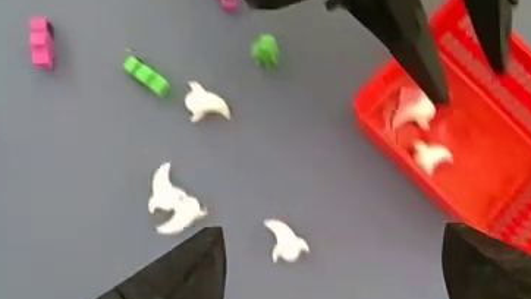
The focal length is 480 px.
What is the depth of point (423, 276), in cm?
34.5
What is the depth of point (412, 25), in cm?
22.1
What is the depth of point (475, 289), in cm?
9.0
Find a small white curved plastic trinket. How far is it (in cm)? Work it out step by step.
Location: (206, 103)
Endpoints: (185, 102), (221, 99)
Span in pixels = √((221 − 185)² + (102 − 99)²) = 36 px
True span ≈ 2.5 cm
Depth = focal length × true span / span in pixels = 480 × 2.5 / 36 = 33.3 cm
